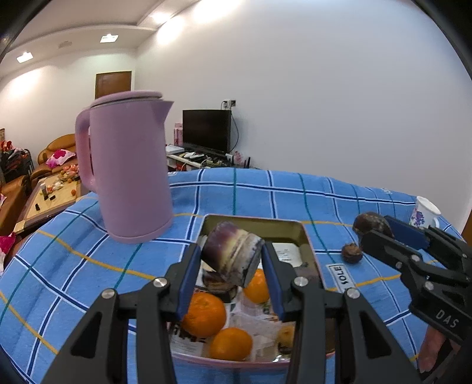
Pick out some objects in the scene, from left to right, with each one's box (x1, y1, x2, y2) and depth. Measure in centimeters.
1. pink electric kettle: [75, 91, 173, 243]; 19.1 cm
2. brown wooden door: [95, 71, 132, 99]; 255.1 cm
3. orange tangerine: [181, 292, 226, 338]; 13.4 cm
4. black television: [183, 110, 231, 153]; 184.5 cm
5. orange tangerine: [209, 328, 253, 361]; 11.5 cm
6. orange tangerine: [243, 269, 270, 304]; 17.4 cm

